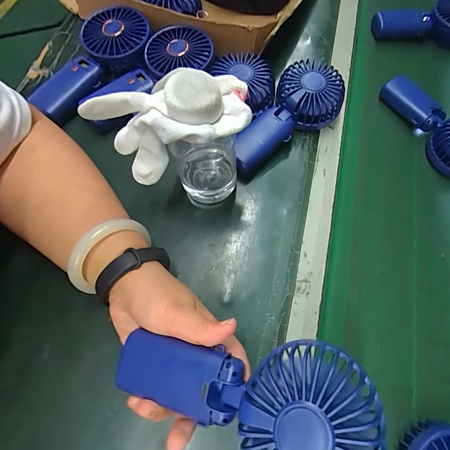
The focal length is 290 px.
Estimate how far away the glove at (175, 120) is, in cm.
26.2
